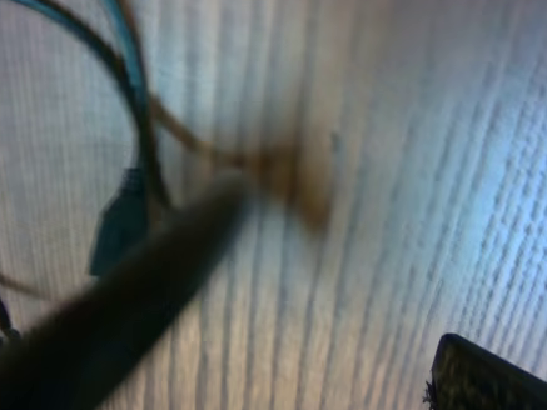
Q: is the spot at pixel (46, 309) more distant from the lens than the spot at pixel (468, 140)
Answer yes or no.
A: yes
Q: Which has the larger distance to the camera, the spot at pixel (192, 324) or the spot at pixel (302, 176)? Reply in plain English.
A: Of the spot at pixel (192, 324) and the spot at pixel (302, 176), the one farther from the camera is the spot at pixel (192, 324).
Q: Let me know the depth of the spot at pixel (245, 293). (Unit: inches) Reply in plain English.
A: The distance between the lens and the spot at pixel (245, 293) is 6in.
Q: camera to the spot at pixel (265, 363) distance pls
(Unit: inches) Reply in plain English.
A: Measured from the camera, the spot at pixel (265, 363) is 6in away.
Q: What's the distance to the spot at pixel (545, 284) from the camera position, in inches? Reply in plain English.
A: The camera sees the spot at pixel (545, 284) at a depth of 6in.
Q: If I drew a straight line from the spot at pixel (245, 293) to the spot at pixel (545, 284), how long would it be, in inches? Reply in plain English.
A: The spot at pixel (245, 293) and the spot at pixel (545, 284) are 4in apart.
